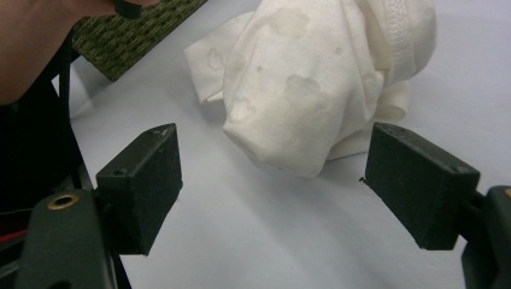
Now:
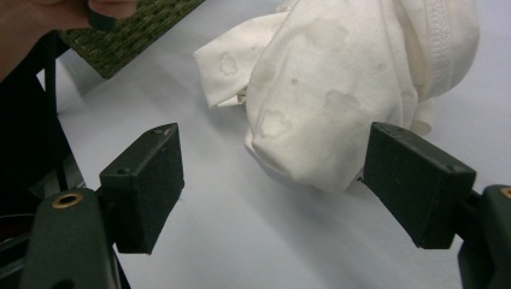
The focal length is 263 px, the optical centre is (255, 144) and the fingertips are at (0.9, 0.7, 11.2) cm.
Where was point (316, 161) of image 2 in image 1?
[280, 144]
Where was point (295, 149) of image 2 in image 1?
[259, 133]
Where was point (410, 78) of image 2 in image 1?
[371, 61]
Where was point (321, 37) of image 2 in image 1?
[283, 26]
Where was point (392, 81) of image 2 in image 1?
[350, 64]
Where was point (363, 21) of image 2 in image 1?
[323, 7]
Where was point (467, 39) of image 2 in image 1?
[423, 20]
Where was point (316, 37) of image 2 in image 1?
[279, 26]
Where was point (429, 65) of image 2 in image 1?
[390, 48]
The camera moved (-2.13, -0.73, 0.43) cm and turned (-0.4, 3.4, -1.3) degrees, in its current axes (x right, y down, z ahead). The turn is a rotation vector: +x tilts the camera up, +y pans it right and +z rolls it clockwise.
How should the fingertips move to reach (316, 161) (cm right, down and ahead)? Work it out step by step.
In image 1: (280, 144)
Lens distortion: small
With the camera's turn undone = (280, 144) rotated by (0.4, -3.4, 1.3) degrees = (264, 143)
Disparity in x = 264 − 316 = -52 px
Pixels from centre = 264 − 255 = 9 px
Depth = (focal length × move right − pixels from centre × move ahead) ÷ disparity = (263 × (-2.13) − 9 × 0.43) ÷ (-52) = (-560.19 − 3.87) ÷ (-52) = -564.06 ÷ (-52) = 10.8 cm
Right of the camera = (x − centre x) × depth ÷ focal length = (316 − 255) × 10.8 ÷ 263 = 2.5 cm
Down from the camera = (y − centre y) × depth ÷ focal length = (161 − 144) × 10.8 ÷ 263 = 0.7 cm
Offset = (right, down, depth) − fingertips = (2.5, 0.7, 10.8) − (0.9, 0.7, 11.2) = (1.6, 0.0, -0.4) cm
Between the fingers? yes
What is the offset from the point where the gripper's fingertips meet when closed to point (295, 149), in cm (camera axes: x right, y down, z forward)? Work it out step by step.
In image 1: (259, 133)
Lens distortion: small
With the camera's turn undone = (259, 133) rotated by (0.4, -3.4, 1.3) degrees = (244, 131)
Disparity in x = 244 − 295 = -51 px
Pixels from centre = 244 − 255 = -11 px
Depth = (focal length × move right − pixels from centre × move ahead) ÷ disparity = (263 × (-2.13) − (-11) × 0.43) ÷ (-51) = (-560.19 − (-4.73)) ÷ (-51) = -555.46 ÷ (-51) = 10.9 cm
Right of the camera = (x − centre x) × depth ÷ focal length = (295 − 255) × 10.9 ÷ 263 = 1.7 cm
Down from the camera = (y − centre y) × depth ÷ focal length = (149 − 144) × 10.9 ÷ 263 = 0.2 cm
Offset = (right, down, depth) − fingertips = (1.7, 0.2, 10.9) − (0.9, 0.7, 11.2) = (0.8, -0.5, -0.3) cm
Between the fingers? yes
